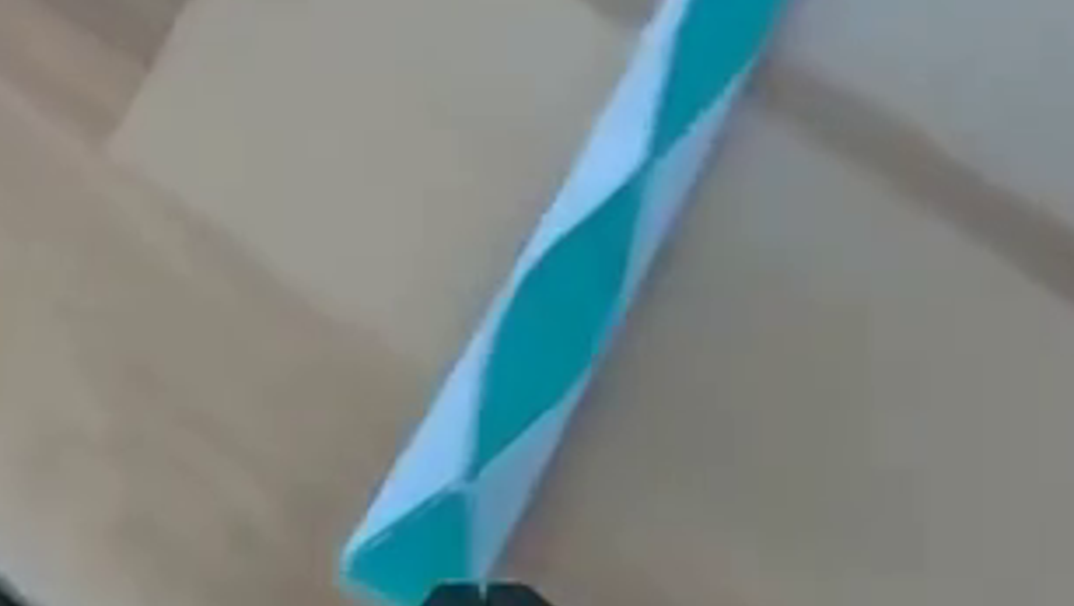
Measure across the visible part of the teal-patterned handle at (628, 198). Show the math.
Physical size: about 1.2 cm
Opposite edges: (573, 166), (670, 222)
Size in pixels = sqrt((670 - 573)^2 + (222 - 166)^2) = 112 px
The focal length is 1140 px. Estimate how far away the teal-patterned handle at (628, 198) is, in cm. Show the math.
Distance from the camera = focal length * physical size / size in pixels = 1140 * 1.2 / 112 = 12.2 cm
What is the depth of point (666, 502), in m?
0.125
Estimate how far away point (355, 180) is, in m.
0.131
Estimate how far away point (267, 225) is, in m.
0.134
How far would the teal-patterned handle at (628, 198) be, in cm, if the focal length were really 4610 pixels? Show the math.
Distance from the camera = focal length * physical size / size in pixels = 4610 * 1.2 / 112 = 49.4 cm
